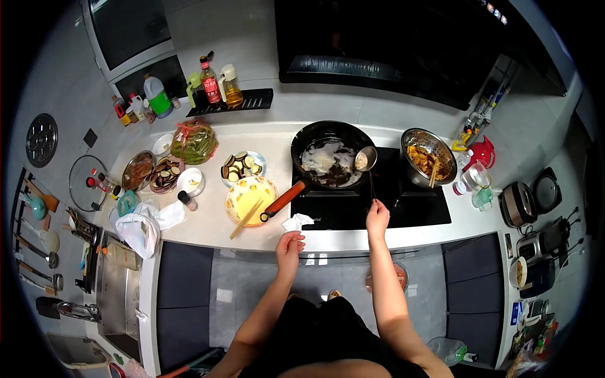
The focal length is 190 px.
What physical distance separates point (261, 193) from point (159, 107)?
0.845 metres

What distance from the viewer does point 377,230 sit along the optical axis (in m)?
0.448

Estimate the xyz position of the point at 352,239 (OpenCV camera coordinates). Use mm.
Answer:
(191, 187, 709)

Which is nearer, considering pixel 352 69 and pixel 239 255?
pixel 352 69

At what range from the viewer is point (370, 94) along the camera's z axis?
85.1cm

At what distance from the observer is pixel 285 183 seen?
2.716 feet

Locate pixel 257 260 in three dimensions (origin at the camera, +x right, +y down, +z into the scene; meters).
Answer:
(-0.356, 0.553, 1.441)

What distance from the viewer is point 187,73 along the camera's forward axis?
0.599 metres

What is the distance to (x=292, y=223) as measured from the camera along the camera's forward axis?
0.718 metres

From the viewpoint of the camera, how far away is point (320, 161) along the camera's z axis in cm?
76.2

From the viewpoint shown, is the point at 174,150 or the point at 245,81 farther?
the point at 174,150

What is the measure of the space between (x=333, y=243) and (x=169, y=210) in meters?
0.745

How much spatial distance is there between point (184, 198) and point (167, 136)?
0.564m

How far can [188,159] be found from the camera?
32.15 inches

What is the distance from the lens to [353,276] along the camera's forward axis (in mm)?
1340

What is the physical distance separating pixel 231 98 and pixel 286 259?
27.56 inches

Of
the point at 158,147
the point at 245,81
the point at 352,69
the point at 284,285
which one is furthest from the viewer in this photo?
the point at 158,147

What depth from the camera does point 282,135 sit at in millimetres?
954

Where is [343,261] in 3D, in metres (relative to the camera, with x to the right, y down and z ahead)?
(0.313, 0.544, 1.398)

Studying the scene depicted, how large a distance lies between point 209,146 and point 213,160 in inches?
3.06

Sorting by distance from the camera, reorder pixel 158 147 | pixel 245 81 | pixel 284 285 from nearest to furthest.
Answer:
pixel 284 285, pixel 245 81, pixel 158 147

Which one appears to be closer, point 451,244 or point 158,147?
point 158,147

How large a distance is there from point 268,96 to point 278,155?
28.0cm
